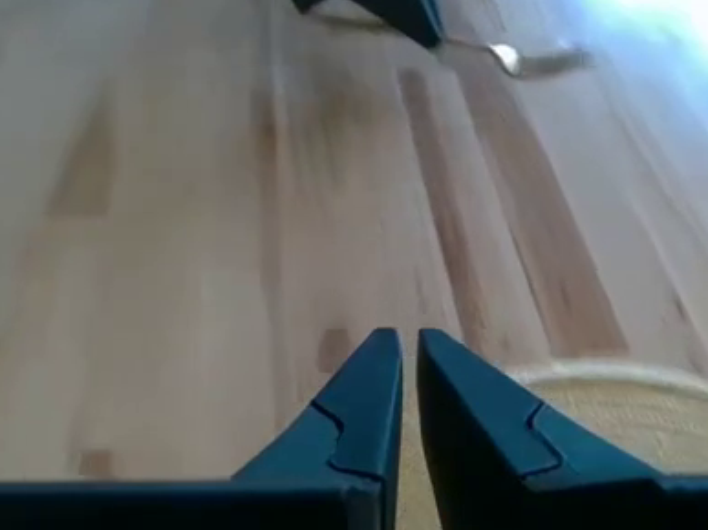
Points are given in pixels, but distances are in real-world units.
Operator: How much is the distance from point x=396, y=68 to point x=478, y=139? A rough figure will do.
Robot: I'd say 86 millimeters.
Operator: How much is the distance from point x=449, y=508 to point x=397, y=8? A rough figure will do.
Robot: I'd say 382 millimeters.
Operator: How much is the distance from point x=46, y=6 to point x=75, y=97? A rough figure will do.
Robot: I'd say 106 millimeters.
Operator: Looking at this photo, what's the depth of point x=359, y=132? A rough figure will do.
Robot: About 384 millimeters from the camera.
Operator: Say whether point x=449, y=508 sits closer to the lens than point x=478, y=139 does. Reply YES or NO.
Robot: YES
Operator: Find the depth of point x=397, y=8. A rough figure will do.
Robot: Depth: 403 millimeters.
